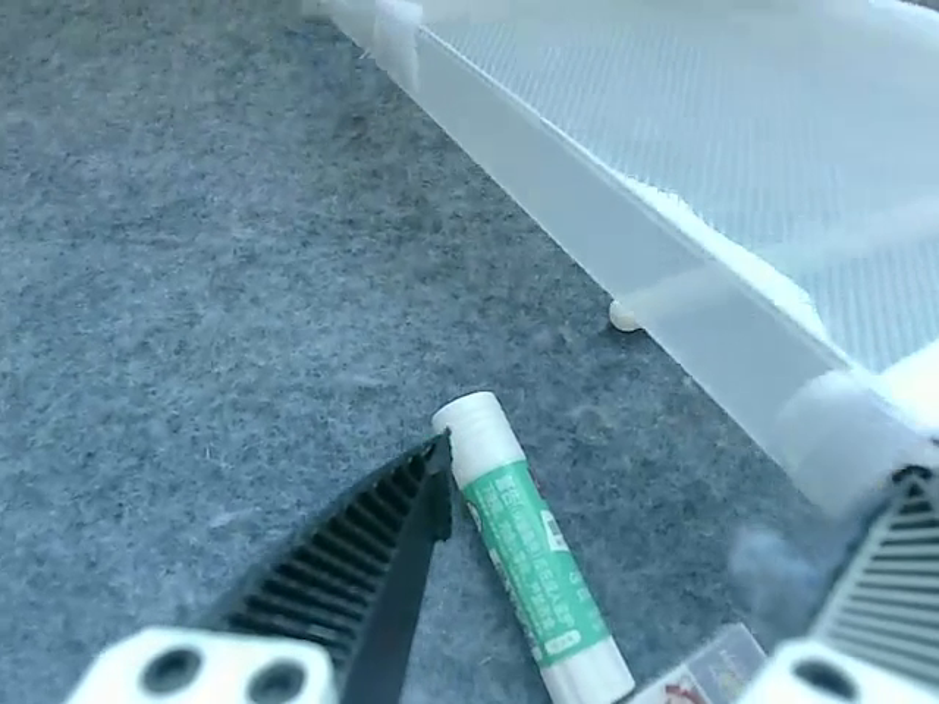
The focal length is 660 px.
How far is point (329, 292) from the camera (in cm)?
21.6
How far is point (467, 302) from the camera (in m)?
0.212
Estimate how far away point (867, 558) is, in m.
0.078
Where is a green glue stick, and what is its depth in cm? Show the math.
Position in the image: (521, 550)
Opposite edges: (496, 569), (562, 537)
Size in the image = √((562 − 496)² + (569 − 537)²) = 73 px
Actual size ≈ 1.9 cm
Distance from the camera = focal length × actual size / size in the image = 660 × 1.9 / 73 = 17.2 cm
